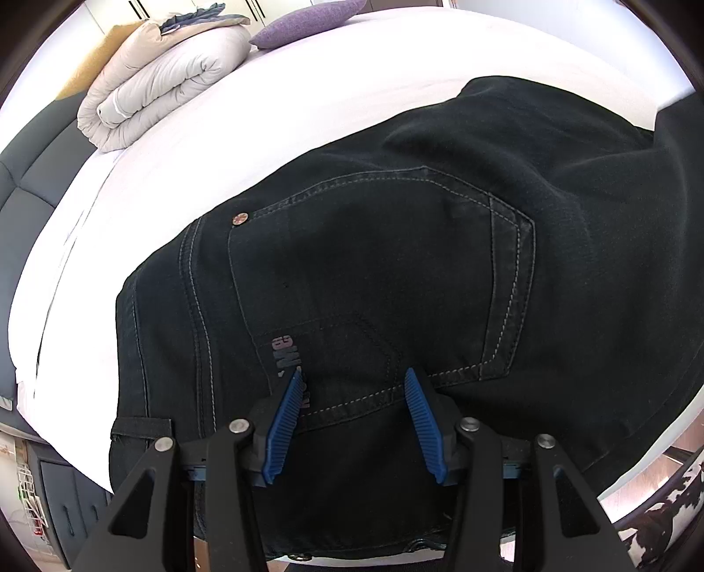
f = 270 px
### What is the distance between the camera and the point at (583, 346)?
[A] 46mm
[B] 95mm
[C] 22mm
B

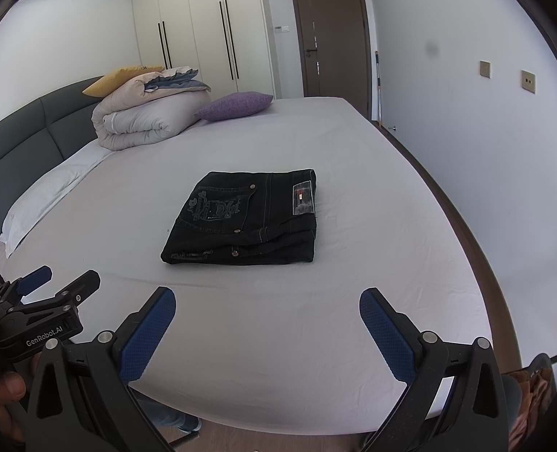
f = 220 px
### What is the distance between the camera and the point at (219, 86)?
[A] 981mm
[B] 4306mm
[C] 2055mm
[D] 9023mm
C

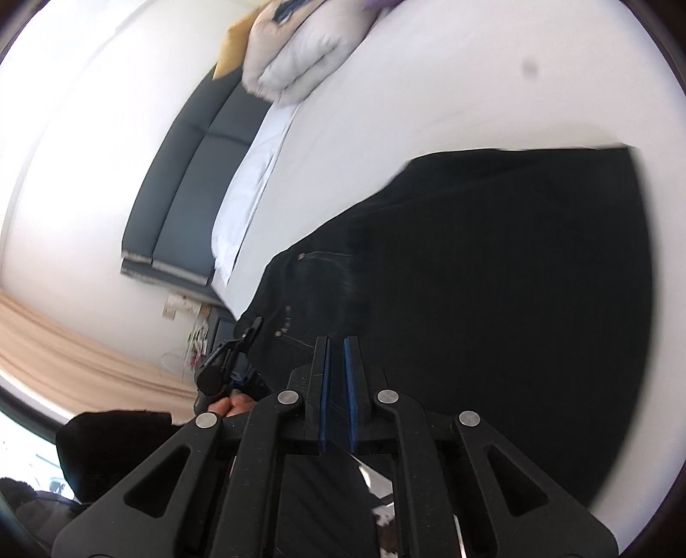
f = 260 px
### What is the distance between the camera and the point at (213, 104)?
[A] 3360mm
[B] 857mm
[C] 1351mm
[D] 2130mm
C

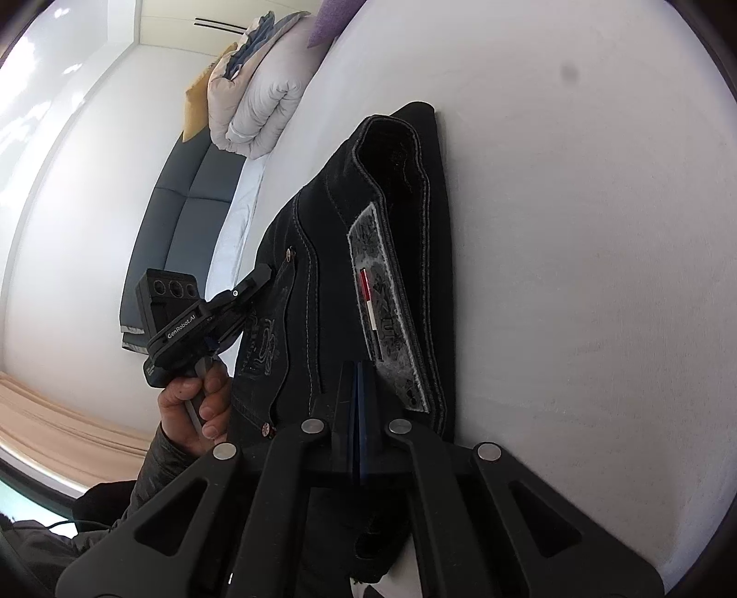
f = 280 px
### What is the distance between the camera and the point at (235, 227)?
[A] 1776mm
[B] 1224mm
B

